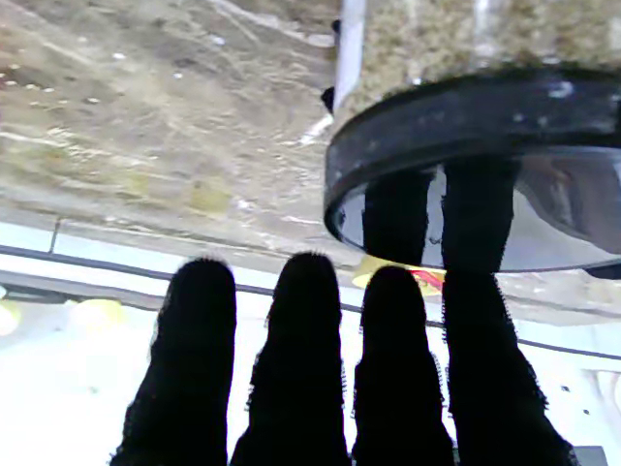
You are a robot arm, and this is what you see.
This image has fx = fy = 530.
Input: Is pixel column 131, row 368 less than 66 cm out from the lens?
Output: yes
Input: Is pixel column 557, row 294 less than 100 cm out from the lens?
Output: yes
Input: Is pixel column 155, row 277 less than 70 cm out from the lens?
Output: yes
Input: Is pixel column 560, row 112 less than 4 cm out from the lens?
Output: no
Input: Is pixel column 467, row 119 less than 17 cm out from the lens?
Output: yes
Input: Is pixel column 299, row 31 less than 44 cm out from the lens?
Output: yes
